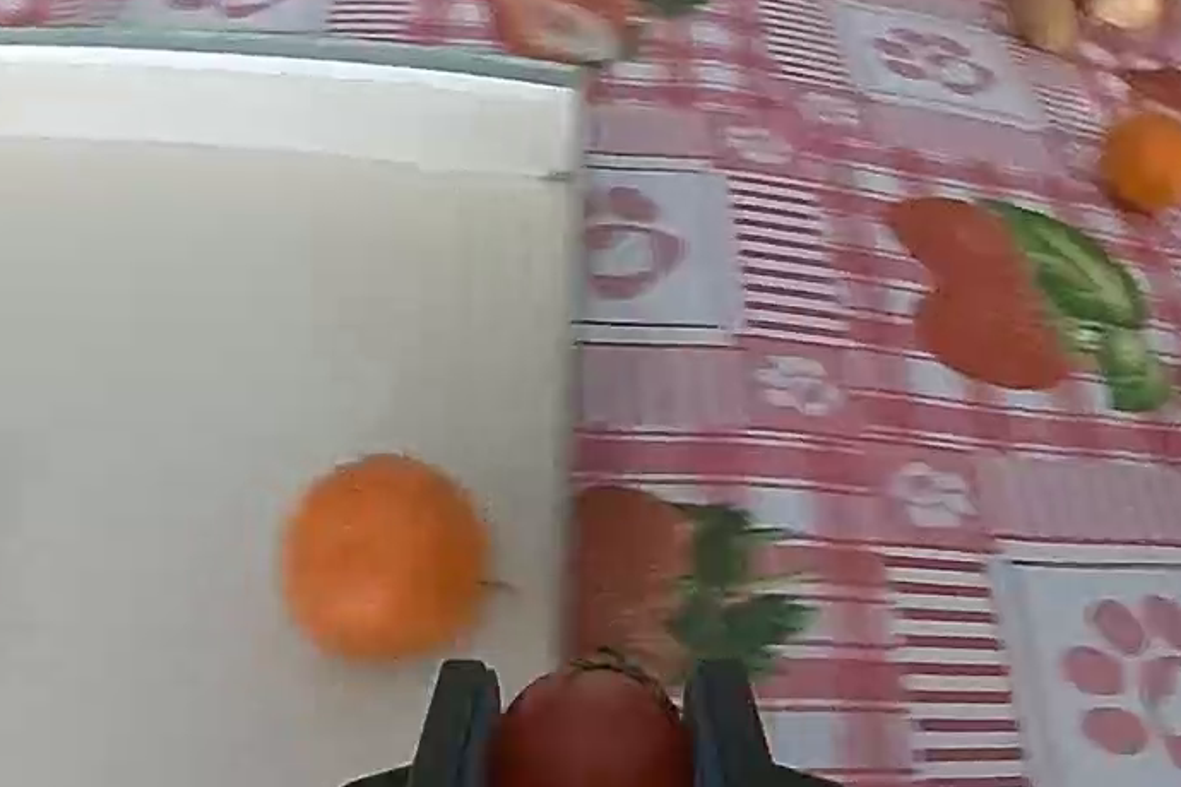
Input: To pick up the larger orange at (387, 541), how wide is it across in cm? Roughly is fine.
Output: Close to 4 centimeters.
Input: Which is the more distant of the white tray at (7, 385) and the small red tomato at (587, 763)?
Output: Farther: the white tray
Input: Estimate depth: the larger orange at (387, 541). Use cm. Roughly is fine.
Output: About 17 centimeters from the camera.
